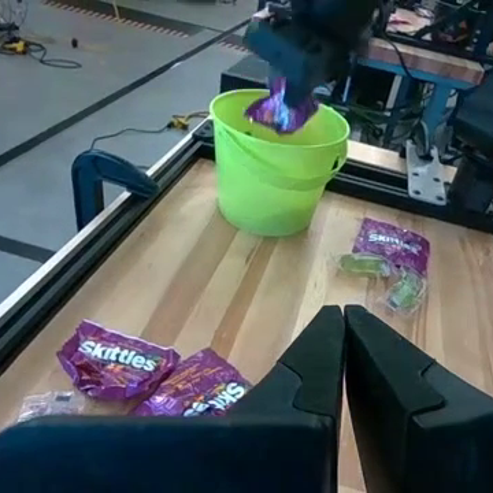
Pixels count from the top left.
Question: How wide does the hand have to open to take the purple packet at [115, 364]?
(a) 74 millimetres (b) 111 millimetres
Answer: a

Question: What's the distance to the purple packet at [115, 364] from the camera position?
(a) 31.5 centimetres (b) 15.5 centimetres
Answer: a

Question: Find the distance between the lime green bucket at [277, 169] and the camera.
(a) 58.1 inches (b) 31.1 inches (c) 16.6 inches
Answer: c

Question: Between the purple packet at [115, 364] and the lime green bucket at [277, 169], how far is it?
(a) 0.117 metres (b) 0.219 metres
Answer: b

